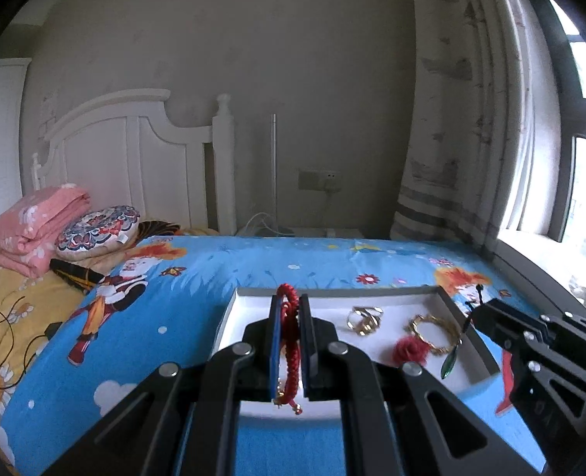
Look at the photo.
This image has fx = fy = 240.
The white jewelry tray near x=229, y=319 and the curtain near x=454, y=144: which of them is farther from the lens? Answer: It would be the curtain.
The white headboard near x=136, y=160 and the patterned cushion near x=98, y=230: which of them is farther from the lens? Answer: It would be the white headboard.
The blue cartoon bedsheet near x=175, y=307 and point x=241, y=83: which of them is farther from the lens? Answer: It would be point x=241, y=83.
Point x=134, y=233 and point x=155, y=249: which of them is farther from the lens? Answer: It would be point x=134, y=233.
